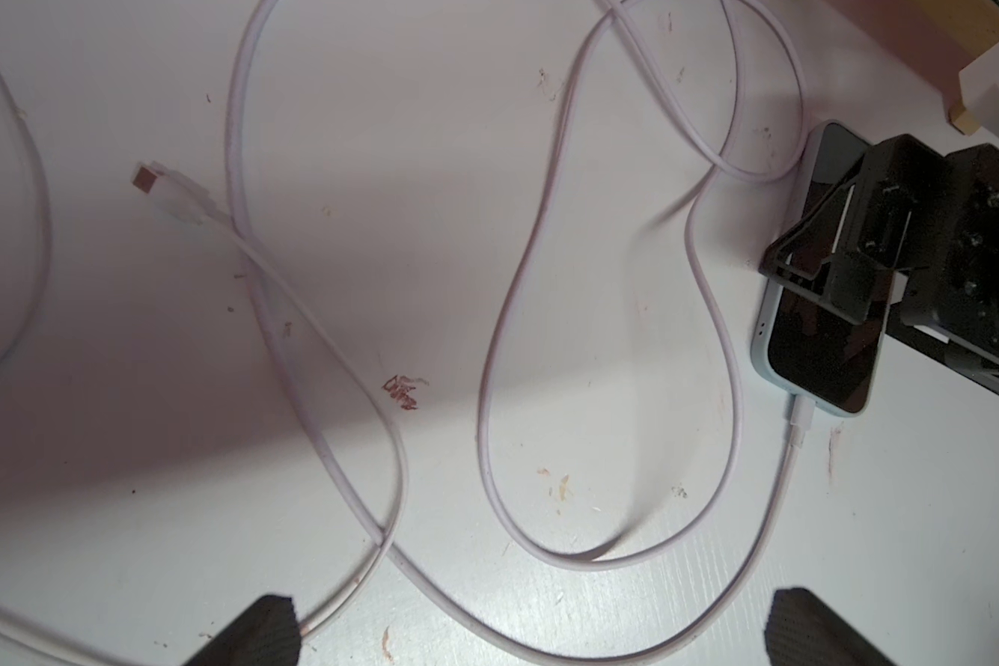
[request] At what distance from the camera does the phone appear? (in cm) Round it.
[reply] 27 centimetres
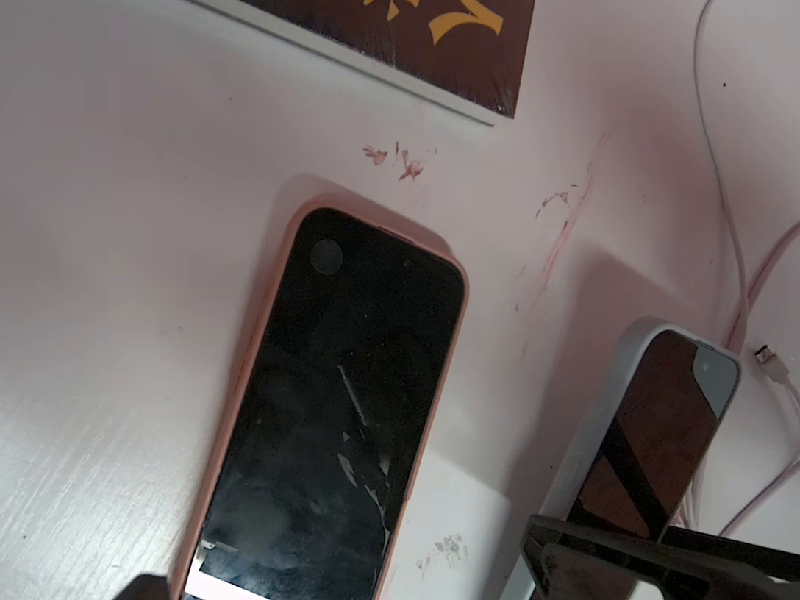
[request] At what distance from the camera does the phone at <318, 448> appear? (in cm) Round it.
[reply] 18 centimetres
